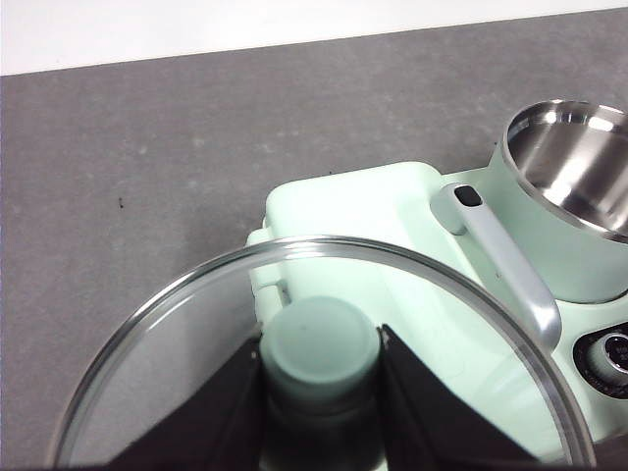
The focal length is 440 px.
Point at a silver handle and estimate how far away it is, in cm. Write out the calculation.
Location: (458, 208)
Edges: (444, 188), (558, 341)
Apparent size = sqrt((558 - 444)^2 + (341 - 188)^2) = 191 px
Actual size ≈ 13.5 cm
Depth = focal length * actual size / apparent size = 440 * 13.5 / 191 = 31.1 cm
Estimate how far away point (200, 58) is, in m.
0.661
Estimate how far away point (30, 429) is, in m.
0.335
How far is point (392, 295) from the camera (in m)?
0.186
